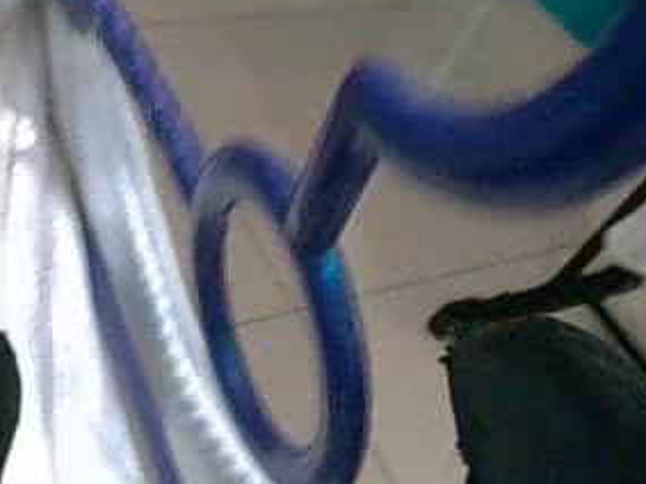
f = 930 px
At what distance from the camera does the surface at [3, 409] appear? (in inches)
4 inches

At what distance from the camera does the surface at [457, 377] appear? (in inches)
4 inches

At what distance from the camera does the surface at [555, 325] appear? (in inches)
4 inches

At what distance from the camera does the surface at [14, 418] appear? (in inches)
4 inches

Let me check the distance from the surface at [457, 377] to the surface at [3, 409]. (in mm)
49 millimetres

